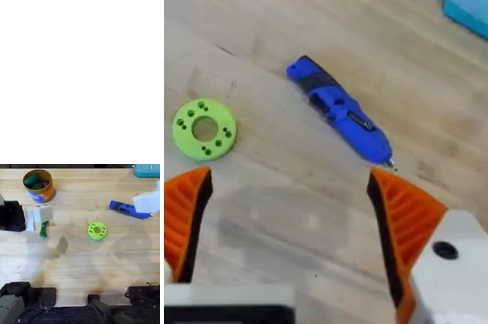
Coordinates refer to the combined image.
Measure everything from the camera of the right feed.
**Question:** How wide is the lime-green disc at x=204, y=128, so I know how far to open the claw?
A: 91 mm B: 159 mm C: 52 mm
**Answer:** A

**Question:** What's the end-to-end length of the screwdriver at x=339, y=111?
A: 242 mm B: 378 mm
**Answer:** A

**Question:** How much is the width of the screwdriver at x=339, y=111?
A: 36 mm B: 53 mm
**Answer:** B

